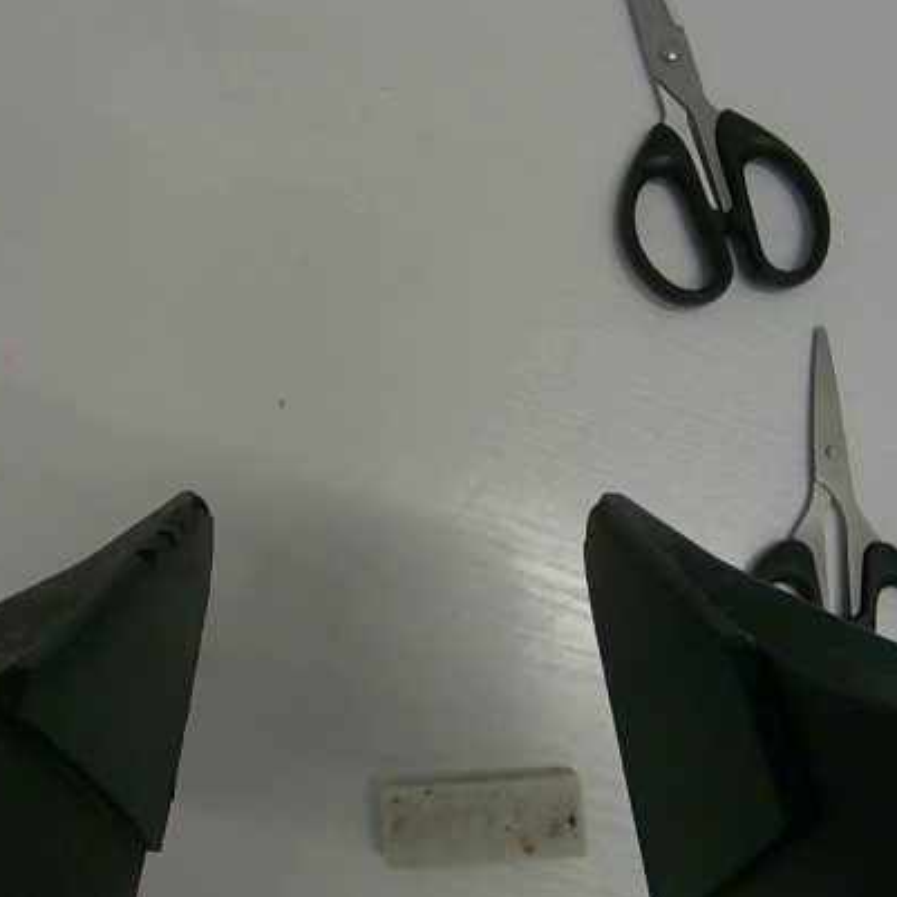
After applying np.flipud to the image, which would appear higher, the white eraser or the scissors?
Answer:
the white eraser
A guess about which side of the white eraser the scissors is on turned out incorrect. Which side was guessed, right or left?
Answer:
left
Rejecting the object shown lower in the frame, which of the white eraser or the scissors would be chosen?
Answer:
the scissors
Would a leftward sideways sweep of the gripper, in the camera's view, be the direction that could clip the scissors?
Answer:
no
